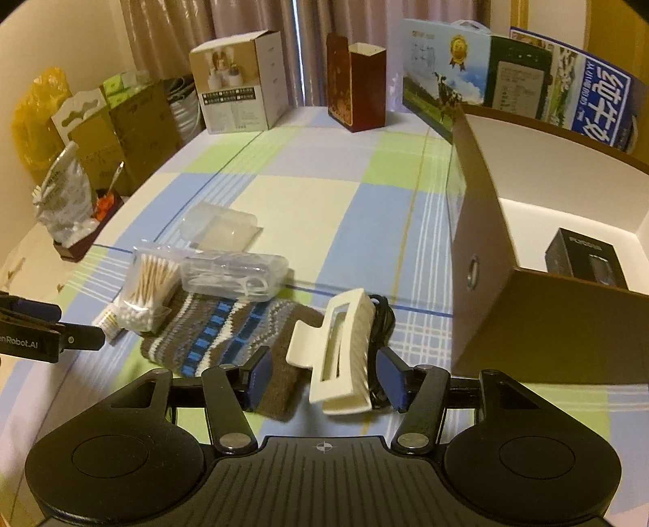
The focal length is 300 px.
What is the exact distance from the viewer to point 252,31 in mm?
1012

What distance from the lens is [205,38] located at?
3.350ft

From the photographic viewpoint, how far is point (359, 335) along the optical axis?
19.7 cm

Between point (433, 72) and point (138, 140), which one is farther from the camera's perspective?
point (138, 140)

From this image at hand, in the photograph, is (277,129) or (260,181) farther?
(277,129)

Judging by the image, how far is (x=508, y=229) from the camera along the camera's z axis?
0.131m

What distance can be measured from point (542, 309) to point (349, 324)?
11.9cm

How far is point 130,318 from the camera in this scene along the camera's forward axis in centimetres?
21.4

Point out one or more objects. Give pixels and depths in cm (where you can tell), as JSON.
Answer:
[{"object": "cream hair clip", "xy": [345, 352], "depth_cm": 17.8}, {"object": "curtains", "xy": [211, 20]}, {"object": "yellow bag", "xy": [34, 118]}]

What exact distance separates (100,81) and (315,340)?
6.285 ft

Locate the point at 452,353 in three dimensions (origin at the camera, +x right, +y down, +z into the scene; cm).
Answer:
(10.0, 5.7, 21.3)

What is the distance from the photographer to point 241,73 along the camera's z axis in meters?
0.417

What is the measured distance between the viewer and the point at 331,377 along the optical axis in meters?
0.179

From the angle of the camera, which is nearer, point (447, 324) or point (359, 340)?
point (359, 340)

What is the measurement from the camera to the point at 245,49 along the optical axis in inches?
14.97

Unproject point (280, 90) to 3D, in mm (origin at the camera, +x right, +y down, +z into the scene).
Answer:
(-84, -375, 514)

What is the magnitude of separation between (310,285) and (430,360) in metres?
0.125

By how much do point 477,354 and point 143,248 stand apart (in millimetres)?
303
